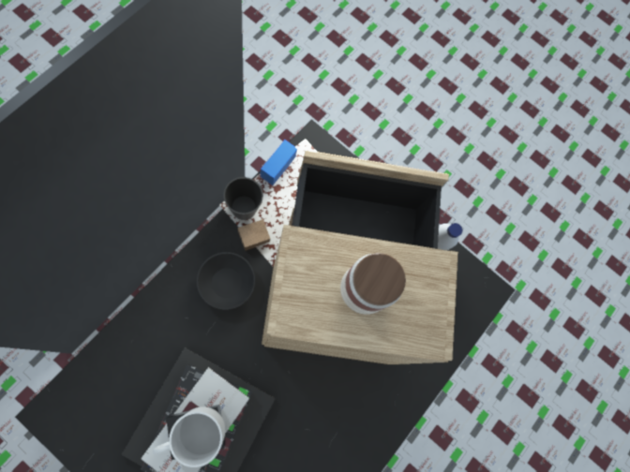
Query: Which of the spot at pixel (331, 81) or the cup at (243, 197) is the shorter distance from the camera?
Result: cup at (243, 197)
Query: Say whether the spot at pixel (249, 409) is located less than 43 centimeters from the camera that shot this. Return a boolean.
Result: False
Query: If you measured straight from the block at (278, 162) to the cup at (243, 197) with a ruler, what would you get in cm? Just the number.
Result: 11.9
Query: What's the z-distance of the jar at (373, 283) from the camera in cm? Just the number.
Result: 72.5
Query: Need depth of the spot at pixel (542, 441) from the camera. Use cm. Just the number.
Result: 202.8
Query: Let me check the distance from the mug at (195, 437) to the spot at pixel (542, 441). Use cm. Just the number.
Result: 164.2
